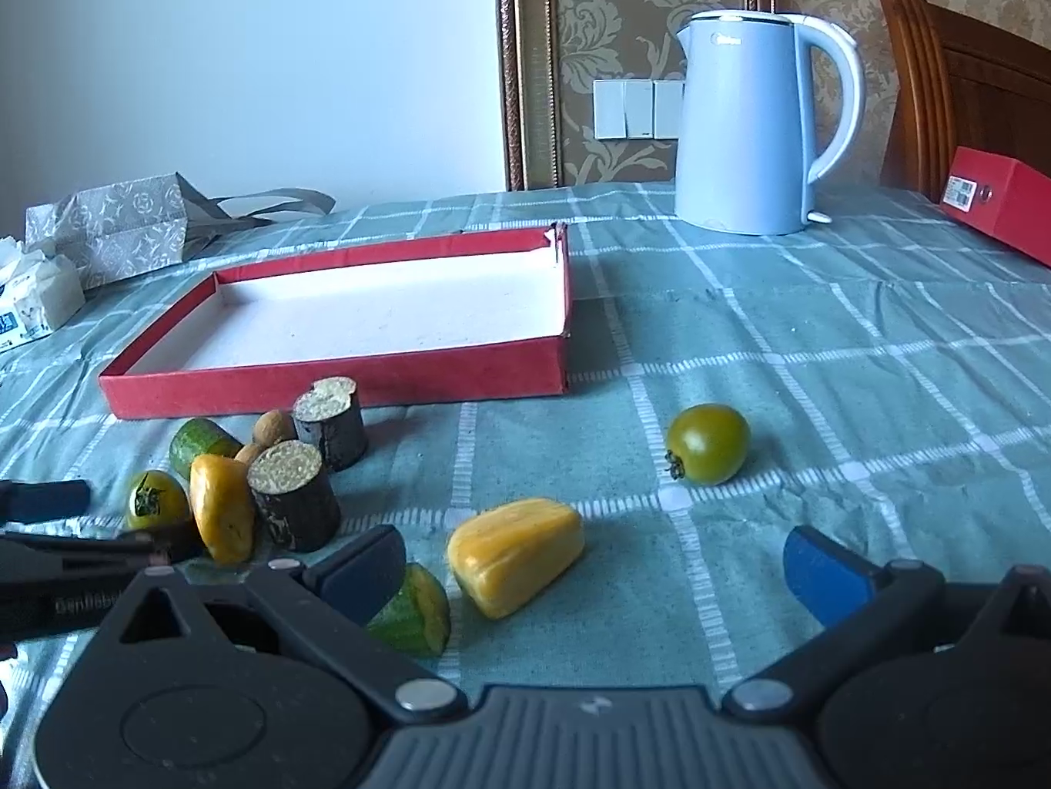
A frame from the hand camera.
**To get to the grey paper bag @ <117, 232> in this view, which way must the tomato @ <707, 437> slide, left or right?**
left

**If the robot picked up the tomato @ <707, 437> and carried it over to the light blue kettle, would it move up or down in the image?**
up

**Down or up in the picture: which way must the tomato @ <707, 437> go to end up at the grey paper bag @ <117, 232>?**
up

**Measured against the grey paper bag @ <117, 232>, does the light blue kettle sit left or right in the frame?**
right

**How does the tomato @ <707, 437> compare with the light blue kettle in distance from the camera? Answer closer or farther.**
closer

